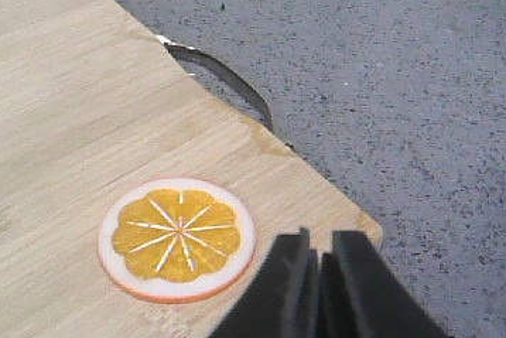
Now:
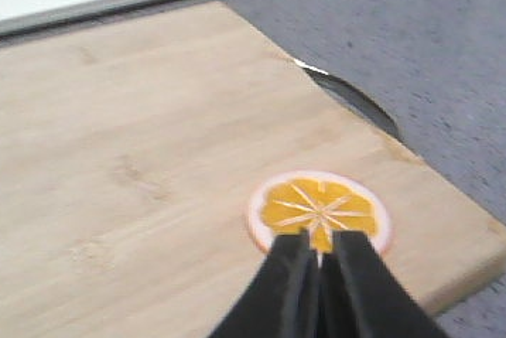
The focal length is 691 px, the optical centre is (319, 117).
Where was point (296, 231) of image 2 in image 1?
[150, 256]
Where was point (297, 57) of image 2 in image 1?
[162, 31]
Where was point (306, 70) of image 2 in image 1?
[170, 47]
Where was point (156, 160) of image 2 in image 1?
out of view
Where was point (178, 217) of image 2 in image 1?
[23, 248]
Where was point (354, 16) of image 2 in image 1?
out of view
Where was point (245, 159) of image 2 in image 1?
[99, 168]
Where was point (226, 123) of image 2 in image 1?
[79, 126]
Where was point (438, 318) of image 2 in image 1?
hidden
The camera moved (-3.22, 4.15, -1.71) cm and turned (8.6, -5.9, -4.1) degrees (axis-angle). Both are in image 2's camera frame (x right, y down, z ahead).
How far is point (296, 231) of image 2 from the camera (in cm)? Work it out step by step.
In image 1: (150, 256)
Lens distortion: small
Corrected for the turn = (150, 256) rotated by (-8.6, 5.9, 4.1) degrees = (205, 354)
Shift in y = 354 - 231 = 123 px
Pixels from centre = 354 - 117 = 237 px
Depth = (focal length * move down - pixels from centre * move ahead) / shift = (691 * 4.15 - 237 * (-1.71)) / 123 = (2867.65 - (-405.27)) / 123 = 3272.92 / 123 = 26.6 cm
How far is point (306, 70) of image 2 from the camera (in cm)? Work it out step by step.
In image 1: (170, 47)
Lens distortion: small
Corrected for the turn = (170, 47) rotated by (-8.6, 5.9, 4.1) degrees = (245, 144)
Shift in y = 144 - 70 = 74 px
Pixels from centre = 144 - 117 = 27 px
Depth = (focal length * move down - pixels from centre * move ahead) / shift = (691 * 4.15 - 27 * (-1.71)) / 74 = (2867.65 - (-46.17)) / 74 = 2913.82 / 74 = 39.4 cm
